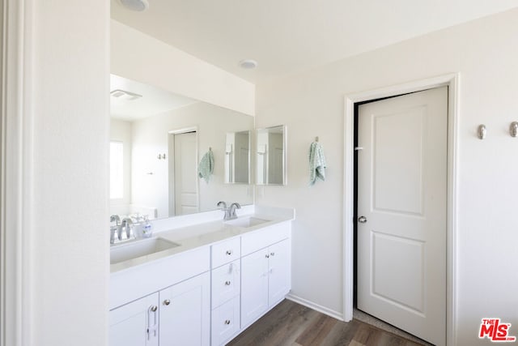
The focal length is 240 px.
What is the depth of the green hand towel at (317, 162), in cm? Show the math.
Edges: (314, 140), (316, 181)
Physical size ~ 37.2 cm
Size in the image = sqrt((316 - 314)**2 + (181 - 140)**2) = 41 px
Depth = focal length * physical size / size in the image = 240 * 37.2 / 41 = 217.8 cm
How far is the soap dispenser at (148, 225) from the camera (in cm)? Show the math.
Edges: (147, 215), (147, 237)
Physical size ~ 15.8 cm
Size in the image = 237 - 215 = 22 px
Depth = focal length * physical size / size in the image = 240 * 15.8 / 22 = 172.4 cm
